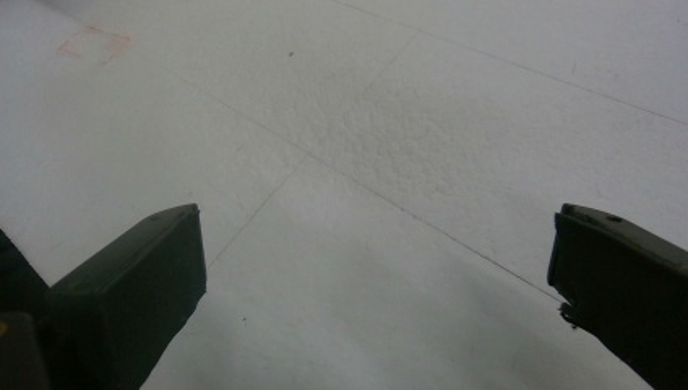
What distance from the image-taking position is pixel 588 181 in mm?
139

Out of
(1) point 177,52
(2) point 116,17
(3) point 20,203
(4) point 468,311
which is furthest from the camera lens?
(2) point 116,17

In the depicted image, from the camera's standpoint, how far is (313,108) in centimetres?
17.3

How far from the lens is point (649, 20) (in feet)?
0.57

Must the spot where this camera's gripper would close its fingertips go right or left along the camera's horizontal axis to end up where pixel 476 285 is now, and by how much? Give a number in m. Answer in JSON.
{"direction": "right", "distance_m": 0.039}

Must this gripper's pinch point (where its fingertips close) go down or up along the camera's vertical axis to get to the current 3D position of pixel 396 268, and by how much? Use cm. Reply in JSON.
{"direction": "down", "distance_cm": 2.1}

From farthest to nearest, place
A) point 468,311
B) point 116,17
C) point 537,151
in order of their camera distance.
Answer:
point 116,17, point 537,151, point 468,311

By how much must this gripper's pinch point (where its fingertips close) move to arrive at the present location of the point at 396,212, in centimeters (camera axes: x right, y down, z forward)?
(1.3, 0.1, 3.1)

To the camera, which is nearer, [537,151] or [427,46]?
[537,151]

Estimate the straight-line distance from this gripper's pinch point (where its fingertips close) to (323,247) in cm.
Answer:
3.5

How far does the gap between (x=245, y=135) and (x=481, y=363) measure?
13.7cm

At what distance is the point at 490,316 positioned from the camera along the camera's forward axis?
0.399 ft

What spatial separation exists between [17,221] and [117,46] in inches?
4.62

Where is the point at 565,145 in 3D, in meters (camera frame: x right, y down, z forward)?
(0.094, -0.021, 0.148)

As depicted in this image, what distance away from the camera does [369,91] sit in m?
0.17

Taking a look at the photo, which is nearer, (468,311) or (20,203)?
(468,311)

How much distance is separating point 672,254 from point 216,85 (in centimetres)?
19.2

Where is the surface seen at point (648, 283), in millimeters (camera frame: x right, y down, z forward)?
(56, 16, 64)

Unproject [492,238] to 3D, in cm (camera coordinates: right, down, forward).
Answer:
(5.7, 1.7, 13.4)

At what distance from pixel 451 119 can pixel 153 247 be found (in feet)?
0.44

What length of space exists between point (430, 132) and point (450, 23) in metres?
0.07

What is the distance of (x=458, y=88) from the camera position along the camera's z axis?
16.8 centimetres

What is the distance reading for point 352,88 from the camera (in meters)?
0.18

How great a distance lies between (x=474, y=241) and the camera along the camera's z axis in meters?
0.13

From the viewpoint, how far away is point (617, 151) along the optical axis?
0.470 feet

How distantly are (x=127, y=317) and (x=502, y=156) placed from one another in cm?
14.2
